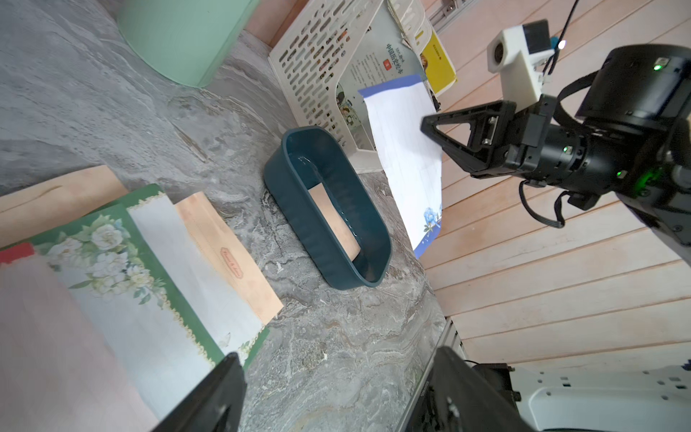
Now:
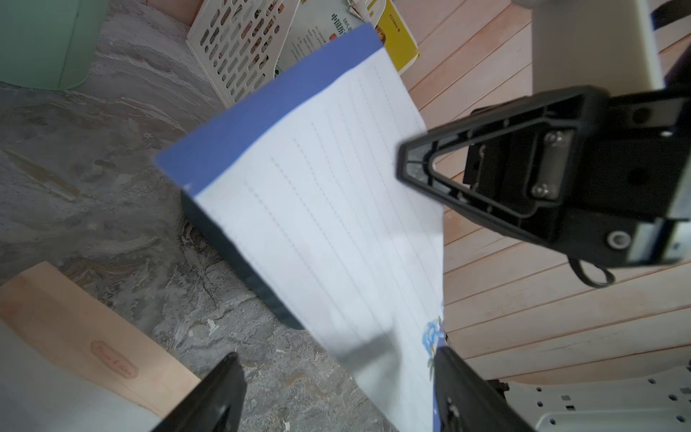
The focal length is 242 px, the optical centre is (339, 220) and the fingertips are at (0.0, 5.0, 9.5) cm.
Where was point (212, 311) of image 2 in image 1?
[279, 257]
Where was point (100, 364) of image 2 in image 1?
[224, 263]
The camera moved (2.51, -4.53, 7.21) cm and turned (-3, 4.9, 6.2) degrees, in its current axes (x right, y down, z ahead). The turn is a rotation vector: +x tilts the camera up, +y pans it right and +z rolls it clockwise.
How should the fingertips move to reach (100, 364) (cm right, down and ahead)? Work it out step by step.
In image 1: (224, 263)
Lens distortion: small
Corrected for the turn = (224, 263) rotated by (3, -4.9, -6.2) degrees = (204, 265)
Disparity in x = 204 - 100 = 104 px
Pixels from centre = 204 - 339 = -135 px
Depth = (focal length × move right - pixels from centre × move ahead) / disparity = (242 × 2.51 - (-135) × 7.21) / 104 = (607.42 - (-973.35)) / 104 = 1580.77 / 104 = 15.2 cm
Right of the camera ≈ -15.1 cm
Down from the camera ≈ 8.5 cm
From the fingertips = (right, down, depth) - fingertips = (-15.1, 8.5, 15.2) - (0.0, 5.0, 9.5) = (-15.1, 3.5, 5.7) cm
Between the fingers? no
